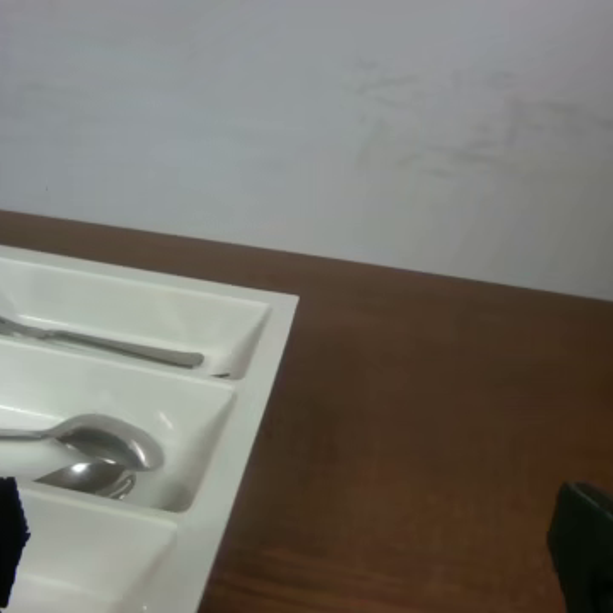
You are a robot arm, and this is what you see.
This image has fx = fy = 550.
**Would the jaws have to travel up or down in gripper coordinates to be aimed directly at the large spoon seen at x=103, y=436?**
Down.

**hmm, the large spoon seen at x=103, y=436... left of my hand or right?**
Left.

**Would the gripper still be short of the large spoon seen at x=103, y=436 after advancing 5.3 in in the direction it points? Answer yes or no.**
Yes.

